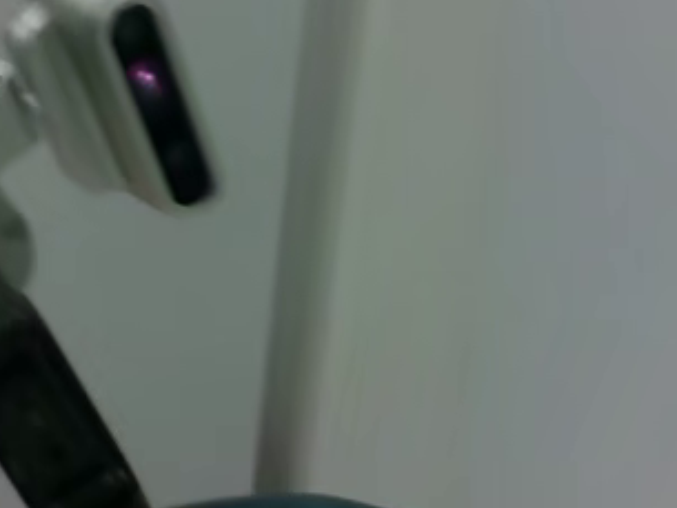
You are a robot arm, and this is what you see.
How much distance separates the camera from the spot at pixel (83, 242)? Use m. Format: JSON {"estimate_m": 1.443}
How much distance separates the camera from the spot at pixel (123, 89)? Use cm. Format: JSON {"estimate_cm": 44.0}
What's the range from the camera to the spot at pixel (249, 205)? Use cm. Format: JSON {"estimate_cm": 146.7}
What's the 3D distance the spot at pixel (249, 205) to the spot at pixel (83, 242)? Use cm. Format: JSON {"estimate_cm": 18.6}
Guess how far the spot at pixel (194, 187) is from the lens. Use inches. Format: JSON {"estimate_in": 18.2}
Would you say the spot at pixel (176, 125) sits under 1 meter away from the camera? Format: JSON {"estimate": true}
